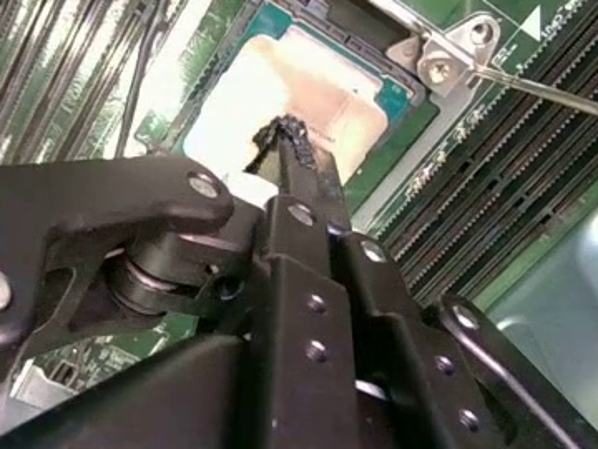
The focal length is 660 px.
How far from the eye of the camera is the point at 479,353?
0.119 meters

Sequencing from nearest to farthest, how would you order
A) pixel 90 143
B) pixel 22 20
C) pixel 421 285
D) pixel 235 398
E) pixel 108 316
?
pixel 235 398
pixel 108 316
pixel 22 20
pixel 90 143
pixel 421 285

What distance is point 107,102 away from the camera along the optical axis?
6.76 inches

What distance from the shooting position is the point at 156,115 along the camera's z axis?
17.5 cm

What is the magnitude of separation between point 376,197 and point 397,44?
4.4 cm

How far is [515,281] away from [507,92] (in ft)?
0.205

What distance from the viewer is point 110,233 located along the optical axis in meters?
0.097

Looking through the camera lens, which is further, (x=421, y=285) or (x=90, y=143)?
(x=421, y=285)

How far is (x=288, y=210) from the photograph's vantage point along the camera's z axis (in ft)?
0.418

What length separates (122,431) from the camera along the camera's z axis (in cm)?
6.7

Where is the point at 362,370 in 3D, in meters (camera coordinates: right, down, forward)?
(0.010, 0.024, 0.110)

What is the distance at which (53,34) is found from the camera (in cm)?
16.0

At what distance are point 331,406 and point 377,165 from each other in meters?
0.116

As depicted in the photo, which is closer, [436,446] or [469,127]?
[436,446]

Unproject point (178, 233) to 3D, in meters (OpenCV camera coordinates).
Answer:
(-0.020, 0.002, 0.108)

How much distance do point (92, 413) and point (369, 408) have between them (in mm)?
41

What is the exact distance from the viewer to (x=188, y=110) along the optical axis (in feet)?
0.570

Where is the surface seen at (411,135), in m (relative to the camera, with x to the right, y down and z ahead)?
(0.030, -0.024, 0.182)

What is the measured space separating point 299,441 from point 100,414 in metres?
0.021

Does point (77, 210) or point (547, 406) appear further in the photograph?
point (547, 406)

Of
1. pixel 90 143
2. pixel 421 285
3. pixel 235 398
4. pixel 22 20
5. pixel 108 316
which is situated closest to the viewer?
pixel 235 398

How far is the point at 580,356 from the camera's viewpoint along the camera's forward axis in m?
0.181

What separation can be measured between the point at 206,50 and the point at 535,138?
9.0cm
